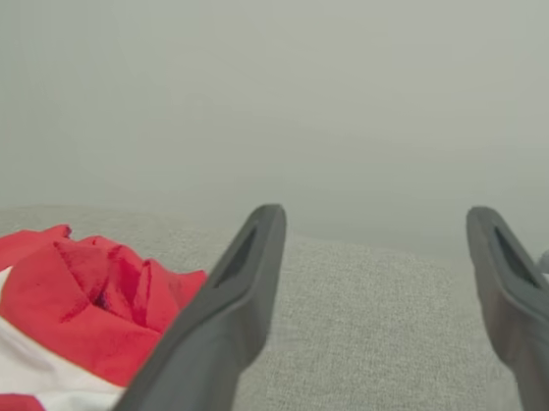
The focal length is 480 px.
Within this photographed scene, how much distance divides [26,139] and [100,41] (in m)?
0.21

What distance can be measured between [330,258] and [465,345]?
136 mm

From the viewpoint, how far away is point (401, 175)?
2.171 feet

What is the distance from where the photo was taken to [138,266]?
0.28 metres

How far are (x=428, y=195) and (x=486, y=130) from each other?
0.12 metres

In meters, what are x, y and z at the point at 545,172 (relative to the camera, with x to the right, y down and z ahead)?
(0.365, -0.044, 0.596)

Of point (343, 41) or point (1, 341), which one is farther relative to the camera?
point (343, 41)

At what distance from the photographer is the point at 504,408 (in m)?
0.24

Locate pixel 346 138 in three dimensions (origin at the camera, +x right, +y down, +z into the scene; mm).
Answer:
(98, -91, 663)

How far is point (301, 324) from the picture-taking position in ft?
1.02

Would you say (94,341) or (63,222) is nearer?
(94,341)

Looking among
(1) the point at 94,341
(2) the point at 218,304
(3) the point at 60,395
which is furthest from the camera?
(1) the point at 94,341

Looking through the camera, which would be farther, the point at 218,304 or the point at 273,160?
the point at 273,160

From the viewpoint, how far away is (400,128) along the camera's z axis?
2.076ft

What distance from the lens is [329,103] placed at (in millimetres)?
649

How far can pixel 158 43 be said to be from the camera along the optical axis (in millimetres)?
684

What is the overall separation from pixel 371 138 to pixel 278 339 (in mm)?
415

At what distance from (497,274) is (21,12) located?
793 mm

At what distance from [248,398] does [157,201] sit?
0.57m

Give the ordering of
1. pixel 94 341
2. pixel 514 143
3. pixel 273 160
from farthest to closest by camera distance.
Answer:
pixel 273 160 > pixel 514 143 > pixel 94 341

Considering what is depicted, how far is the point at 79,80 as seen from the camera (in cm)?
74.5

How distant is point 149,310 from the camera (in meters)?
0.25

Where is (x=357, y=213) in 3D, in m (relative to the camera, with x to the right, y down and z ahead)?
(0.122, 0.013, 0.707)
